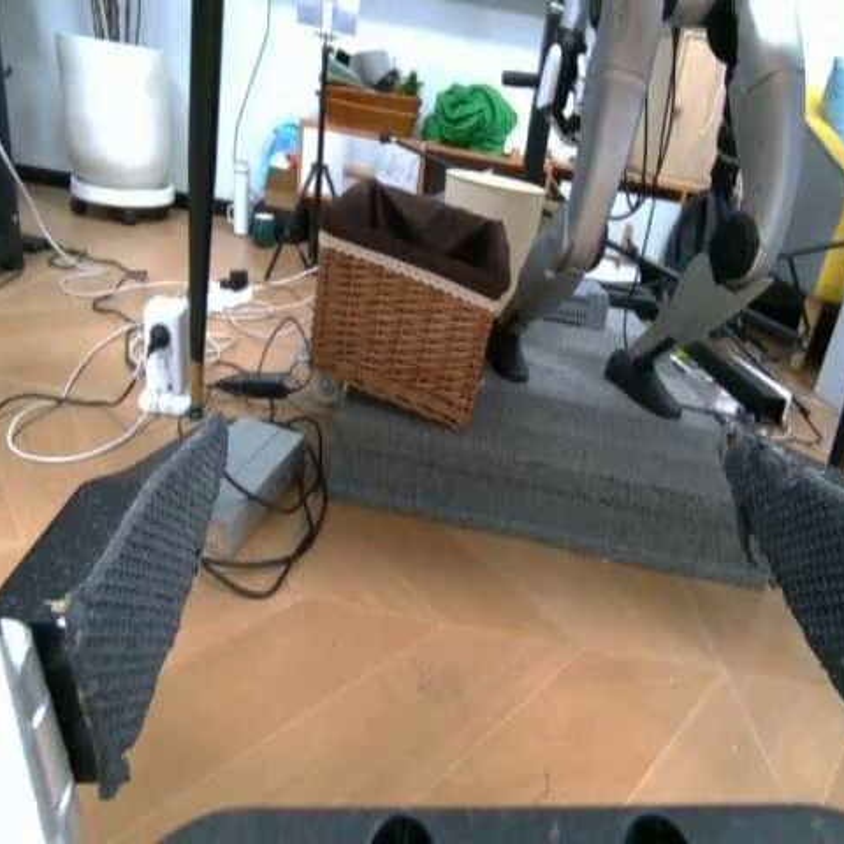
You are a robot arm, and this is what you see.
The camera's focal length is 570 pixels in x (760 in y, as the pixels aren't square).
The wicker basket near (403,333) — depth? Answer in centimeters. 94.6
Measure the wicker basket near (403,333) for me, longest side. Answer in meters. 0.286
